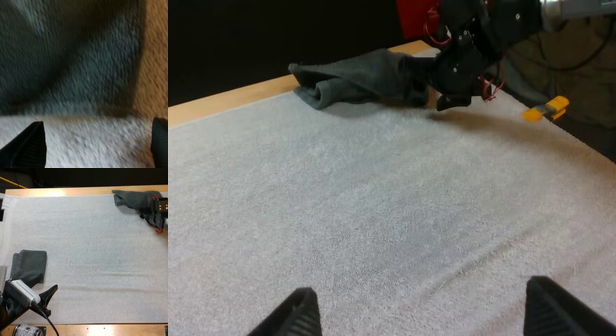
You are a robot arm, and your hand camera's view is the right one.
[request] Is the camera more than 100 centimeters away from the crumpled towel @ <357, 80>? True or false?
[reply] False
[request] What's the z-distance of the surface at <408, 187> from the camera? Answer in a sentence.
[reply] That's 57.0 centimeters.
[request] Which one is closer up, the surface at <338, 220> or the surface at <388, 80>? Answer in a sentence.
[reply] That's the surface at <338, 220>.
[request] What is the Euclidean distance between the surface at <388, 80> and the crumpled towel @ <357, 80>? Answer in a sentence.
[reply] That's roughly 5.0 centimeters.
[request] What distance is there between the surface at <408, 187> and the surface at <520, 54>? Tell me briefly.
[reply] Estimated: 51.5 centimeters.
[request] When you look at this picture and think about how far things are from the camera, which would you say is nearer, the surface at <520, 54> or the surface at <276, 30>? Answer in a sentence.
[reply] The nearer one is the surface at <276, 30>.
